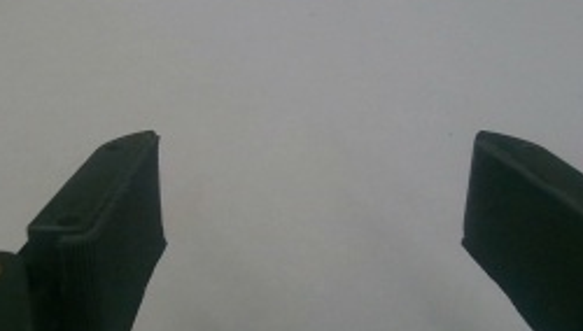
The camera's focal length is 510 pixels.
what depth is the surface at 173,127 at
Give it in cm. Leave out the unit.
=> 22.4
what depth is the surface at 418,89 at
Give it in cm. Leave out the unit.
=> 25.0
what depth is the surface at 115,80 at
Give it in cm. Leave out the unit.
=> 24.3
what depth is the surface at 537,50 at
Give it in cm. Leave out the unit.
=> 27.7
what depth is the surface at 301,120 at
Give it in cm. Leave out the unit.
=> 23.1
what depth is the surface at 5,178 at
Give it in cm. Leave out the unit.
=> 19.9
